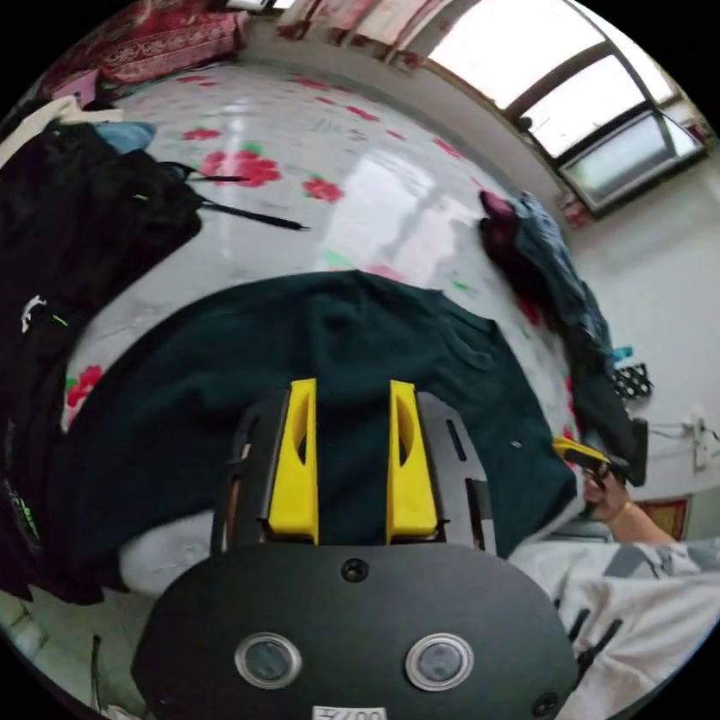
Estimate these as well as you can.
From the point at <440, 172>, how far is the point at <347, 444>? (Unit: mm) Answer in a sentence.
The distance of the point at <440, 172> from the point at <347, 444> is about 989 mm.
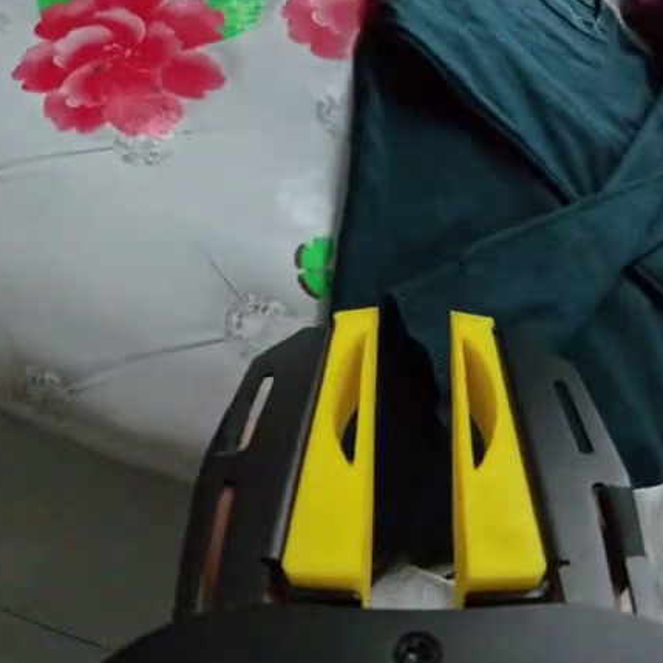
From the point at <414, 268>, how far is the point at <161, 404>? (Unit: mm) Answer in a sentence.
The distance of the point at <414, 268> from the point at <161, 404> is about 160 mm.
